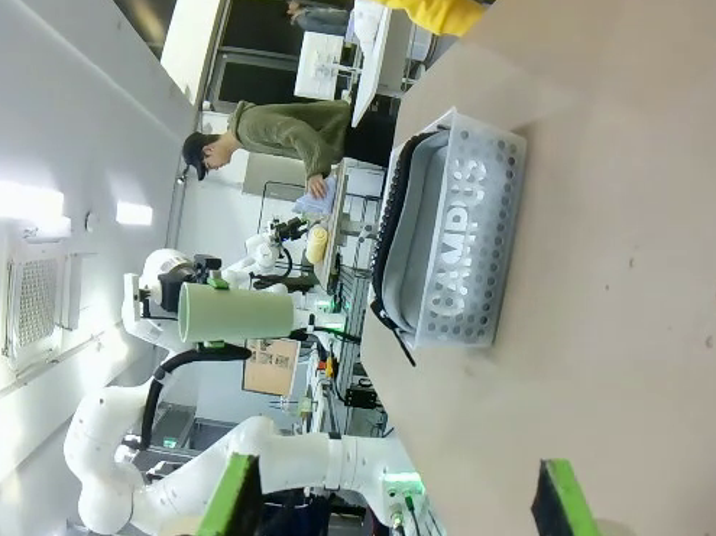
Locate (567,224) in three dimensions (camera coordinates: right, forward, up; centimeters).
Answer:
(17.0, 40.7, 3.7)

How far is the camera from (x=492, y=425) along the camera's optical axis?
49.0 centimetres

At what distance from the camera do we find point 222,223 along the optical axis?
18.556 ft

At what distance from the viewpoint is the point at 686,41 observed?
0.785ft

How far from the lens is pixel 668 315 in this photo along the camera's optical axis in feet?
0.85

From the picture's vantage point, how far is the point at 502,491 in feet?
1.44

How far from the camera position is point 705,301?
0.745ft

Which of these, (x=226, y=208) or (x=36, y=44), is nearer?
(x=36, y=44)

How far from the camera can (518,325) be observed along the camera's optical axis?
1.569 feet

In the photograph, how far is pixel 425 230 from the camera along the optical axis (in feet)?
1.60

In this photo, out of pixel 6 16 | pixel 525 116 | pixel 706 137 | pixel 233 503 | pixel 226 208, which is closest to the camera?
pixel 233 503

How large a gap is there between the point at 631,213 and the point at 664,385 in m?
0.11

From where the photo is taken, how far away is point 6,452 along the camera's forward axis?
116.82 inches

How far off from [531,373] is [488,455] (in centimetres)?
8.8

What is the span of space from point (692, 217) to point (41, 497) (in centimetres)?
445.2

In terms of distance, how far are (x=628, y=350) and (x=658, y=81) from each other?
0.17 m

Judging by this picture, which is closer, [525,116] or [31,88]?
[525,116]

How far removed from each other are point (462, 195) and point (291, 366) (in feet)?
9.32

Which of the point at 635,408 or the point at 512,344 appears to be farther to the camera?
the point at 512,344

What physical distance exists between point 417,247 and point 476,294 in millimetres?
70

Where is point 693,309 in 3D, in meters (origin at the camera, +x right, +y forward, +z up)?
(0.175, 0.236, -0.019)

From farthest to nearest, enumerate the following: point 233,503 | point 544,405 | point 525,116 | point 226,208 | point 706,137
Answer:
point 226,208, point 525,116, point 544,405, point 706,137, point 233,503

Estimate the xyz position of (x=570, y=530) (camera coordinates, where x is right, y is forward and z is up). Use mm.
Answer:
(45, 95, -54)
